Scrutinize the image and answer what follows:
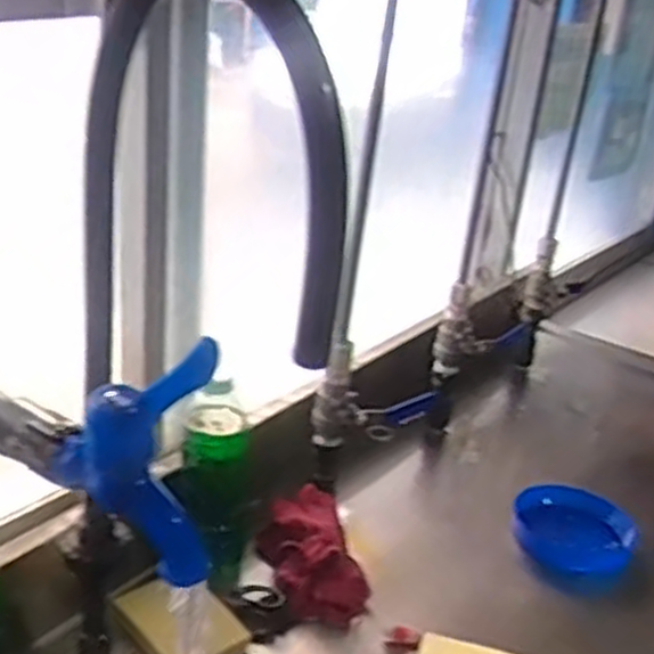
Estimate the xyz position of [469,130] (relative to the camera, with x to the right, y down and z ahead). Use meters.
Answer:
(0.204, -0.282, 1.322)

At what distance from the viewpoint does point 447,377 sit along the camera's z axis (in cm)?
109.6

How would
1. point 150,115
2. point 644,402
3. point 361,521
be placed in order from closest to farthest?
1. point 150,115
2. point 361,521
3. point 644,402

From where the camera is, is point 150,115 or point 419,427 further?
point 419,427

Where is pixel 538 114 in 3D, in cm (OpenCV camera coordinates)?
(29.4, -29.7, 129.8)

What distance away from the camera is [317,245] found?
42.9cm

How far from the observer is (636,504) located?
108.9cm

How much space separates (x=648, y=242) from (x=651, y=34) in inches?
18.31

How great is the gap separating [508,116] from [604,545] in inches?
25.37

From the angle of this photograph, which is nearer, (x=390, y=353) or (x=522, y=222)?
(x=390, y=353)

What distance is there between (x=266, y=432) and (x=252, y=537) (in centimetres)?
14.8

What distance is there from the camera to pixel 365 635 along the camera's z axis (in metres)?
0.823

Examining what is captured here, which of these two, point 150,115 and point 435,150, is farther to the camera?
point 435,150

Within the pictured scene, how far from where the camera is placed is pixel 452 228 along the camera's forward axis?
129.9 cm

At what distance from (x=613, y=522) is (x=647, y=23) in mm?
960

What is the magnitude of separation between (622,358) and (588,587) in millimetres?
557

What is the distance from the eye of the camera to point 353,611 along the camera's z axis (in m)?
0.828

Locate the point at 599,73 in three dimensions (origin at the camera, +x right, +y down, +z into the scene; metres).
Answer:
(0.445, -0.415, 1.527)

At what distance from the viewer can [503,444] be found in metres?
1.279

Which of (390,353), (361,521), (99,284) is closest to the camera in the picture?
(99,284)

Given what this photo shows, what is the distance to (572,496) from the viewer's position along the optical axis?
0.999 meters

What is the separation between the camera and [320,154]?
0.415 meters

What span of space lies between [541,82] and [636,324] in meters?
0.536
